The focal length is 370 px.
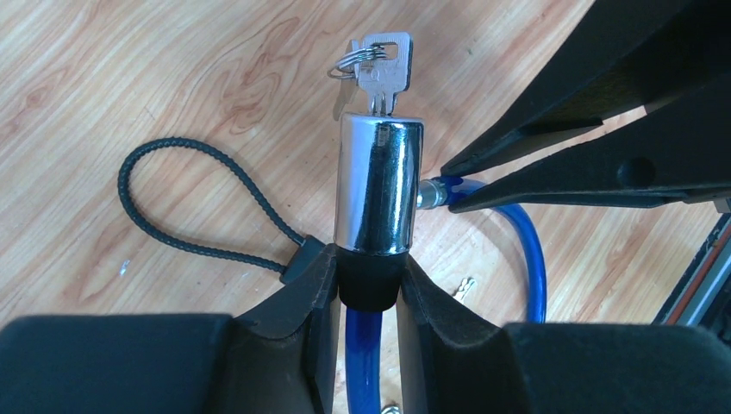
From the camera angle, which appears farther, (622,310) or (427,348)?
(622,310)

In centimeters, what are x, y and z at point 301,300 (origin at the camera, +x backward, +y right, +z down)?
(-9.0, -1.7, 2.2)

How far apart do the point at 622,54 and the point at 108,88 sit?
0.786 feet

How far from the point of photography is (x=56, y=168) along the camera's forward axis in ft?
0.656

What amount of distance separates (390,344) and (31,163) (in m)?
0.236

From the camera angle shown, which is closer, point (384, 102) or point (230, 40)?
point (384, 102)

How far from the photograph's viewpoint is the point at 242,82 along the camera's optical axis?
0.736 ft

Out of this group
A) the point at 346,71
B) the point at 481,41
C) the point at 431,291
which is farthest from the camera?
the point at 481,41

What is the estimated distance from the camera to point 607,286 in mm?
310

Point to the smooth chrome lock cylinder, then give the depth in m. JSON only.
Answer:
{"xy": [378, 185], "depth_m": 0.104}

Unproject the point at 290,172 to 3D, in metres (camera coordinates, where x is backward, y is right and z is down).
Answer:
(-0.235, -0.051, -0.024)

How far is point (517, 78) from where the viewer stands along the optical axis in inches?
10.90

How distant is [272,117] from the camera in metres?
0.230

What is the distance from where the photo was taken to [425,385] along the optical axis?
0.218 feet

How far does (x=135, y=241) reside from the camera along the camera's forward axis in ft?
0.697

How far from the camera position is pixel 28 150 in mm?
196

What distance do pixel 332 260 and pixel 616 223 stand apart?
0.938 feet

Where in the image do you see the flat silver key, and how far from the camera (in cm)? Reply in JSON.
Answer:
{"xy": [384, 65], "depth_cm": 10.6}

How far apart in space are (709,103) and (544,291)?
0.771 ft
